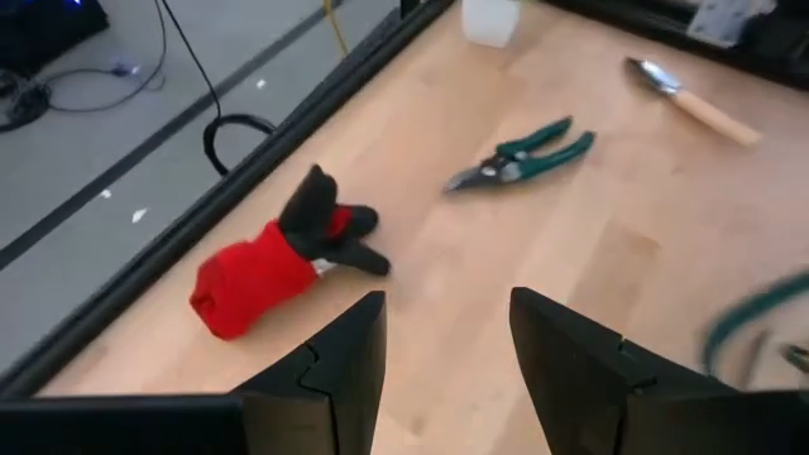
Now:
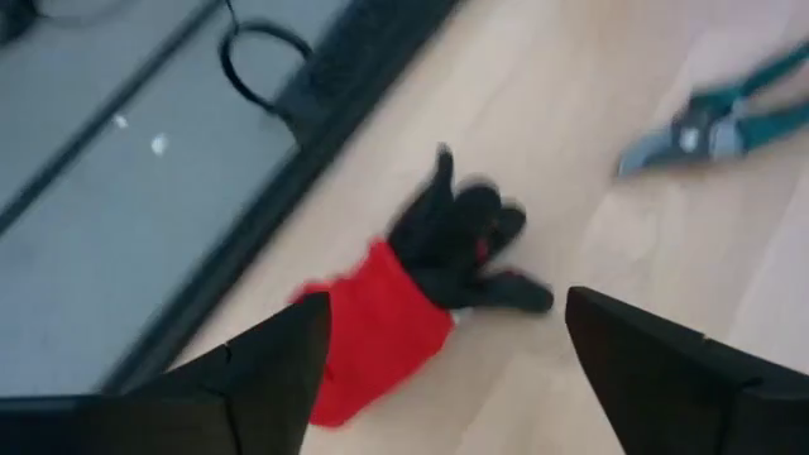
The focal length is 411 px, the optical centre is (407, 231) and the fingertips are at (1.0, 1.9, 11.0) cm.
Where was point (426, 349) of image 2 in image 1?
[292, 287]
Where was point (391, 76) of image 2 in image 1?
[304, 134]
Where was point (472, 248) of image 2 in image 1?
[327, 222]
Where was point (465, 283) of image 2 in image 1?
[322, 246]
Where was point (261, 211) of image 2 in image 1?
[195, 215]
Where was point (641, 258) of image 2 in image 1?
[454, 245]
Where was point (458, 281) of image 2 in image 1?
[316, 243]
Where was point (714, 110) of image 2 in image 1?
[507, 156]
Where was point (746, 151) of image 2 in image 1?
[525, 178]
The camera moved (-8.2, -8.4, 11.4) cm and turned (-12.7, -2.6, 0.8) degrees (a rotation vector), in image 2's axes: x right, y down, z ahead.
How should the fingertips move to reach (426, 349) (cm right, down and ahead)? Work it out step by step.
Match in image 1: (292, 287)
Lens distortion: small
Without the rotation = (292, 287) rotated by (12.7, 2.6, -0.8) degrees = (313, 197)
Shift in y = 197 − 349 = -152 px
Pixels from centre = 197 − 231 = -34 px
Depth = (focal length × move down − pixels from centre × move ahead) / shift = (411 × (-8.4) − (-34) × 11.4) / (-152) = (-3452.4 − (-387.6)) / (-152) = -3064.8 / (-152) = 20.2 cm
Right of the camera = (x − centre x) × depth / focal length = (426 − 407) × 20.2 / 411 = 0.9 cm
Down from the camera = (y − centre y) × depth / focal length = (349 − 231) × 20.2 / 411 = 5.8 cm
From the fingertips = (right, down, depth) − fingertips = (0.9, 5.8, 20.2) − (1.0, 1.9, 11.0) = (-0.1, 3.9, 9.2) cm
Would closing now pinch that exact spot? no
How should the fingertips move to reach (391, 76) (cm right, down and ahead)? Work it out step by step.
Match in image 1: (304, 134)
Lens distortion: small
Without the rotation = (304, 134) rotated by (12.7, 2.6, -0.8) degrees = (314, 34)
Shift in x = 314 − 391 = -77 px
Pixels from centre = 314 − 407 = -93 px
Depth = (focal length × move right − pixels from centre × move ahead) / shift = (411 × (-8.2) − (-93) × 11.4) / (-77) = (-3370.2 − (-1060.2)) / (-77) = -2310 / (-77) = 30.0 cm
Right of the camera = (x − centre x) × depth / focal length = (391 − 407) × 30.0 / 411 = -1.2 cm
Down from the camera = (y − centre y) × depth / focal length = (76 − 231) × 30.0 / 411 = -11.3 cm
From the fingertips = (right, down, depth) − fingertips = (-1.2, -11.3, 30.0) − (1.0, 1.9, 11.0) = (-2.2, -13.2, 19.0) cm
Would closing now pinch that exact spot? no
